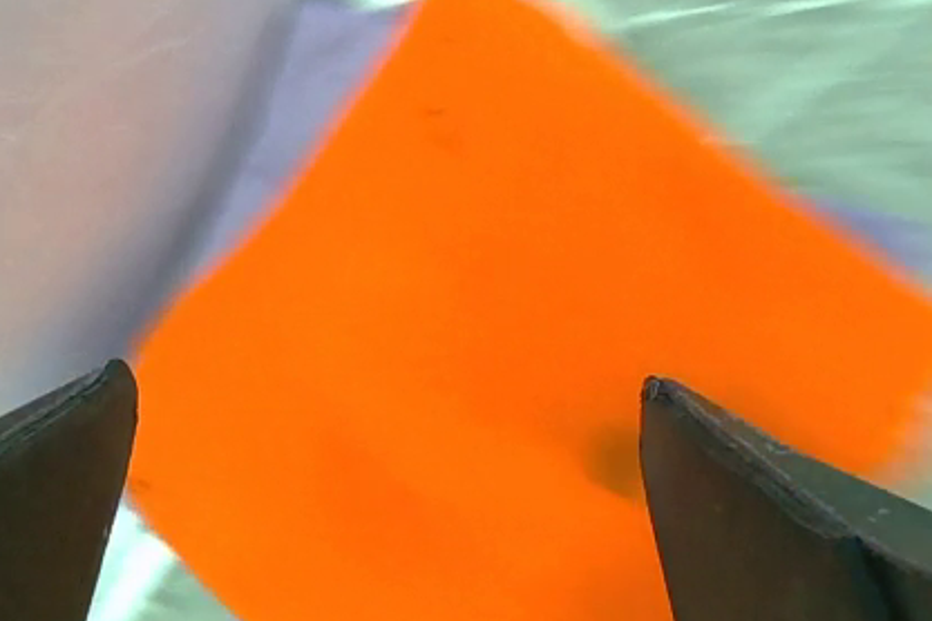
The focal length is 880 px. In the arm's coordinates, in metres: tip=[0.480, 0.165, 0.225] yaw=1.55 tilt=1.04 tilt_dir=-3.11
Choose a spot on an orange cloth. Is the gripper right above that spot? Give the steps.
Orange cloth: pixel (385, 456)
Spot straight below the gripper: (441, 408)
Offset right in the picture ~ -0.019 m
Offset up in the picture ~ -0.015 m
Picture right, in the arm's axes = (cos(yaw), sin(yaw)) = (cos(1.55), sin(1.55)) = (0.021, 1.000)
Picture up, in the arm's axes = (-sin(yaw), cos(yaw)) = (-1.000, 0.021)
Move = offset right * picture right + offset up * picture up = -0.019 * (0.021, 1.000) + (-0.015) * (-1.000, 0.021) = (0.015, -0.019) m
Target = tip + move = (0.480, 0.165) + (0.015, -0.019) = (0.495, 0.146) m
Distance to move = sqrt(0.015**2 + (-0.019)**2) = 0.024 m
Lined up (within 0.02 m)? 0.024 >= 0.02, so no
